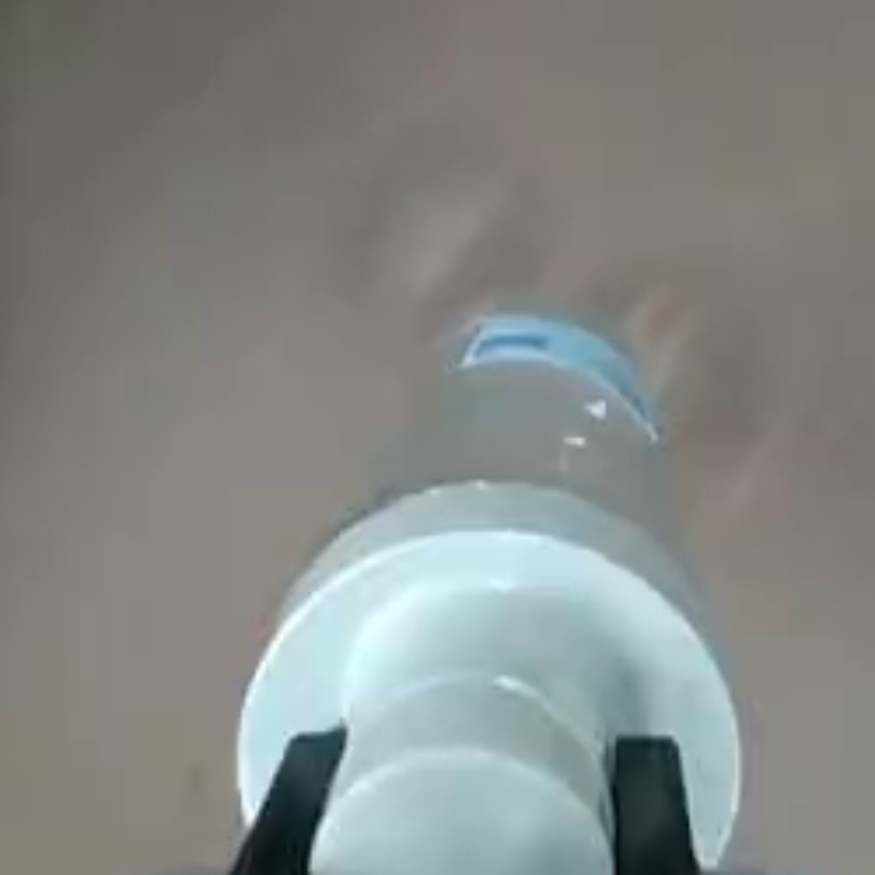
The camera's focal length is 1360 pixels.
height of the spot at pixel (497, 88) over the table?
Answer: Approx. 0 mm.
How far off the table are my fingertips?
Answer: Approx. 268 mm.
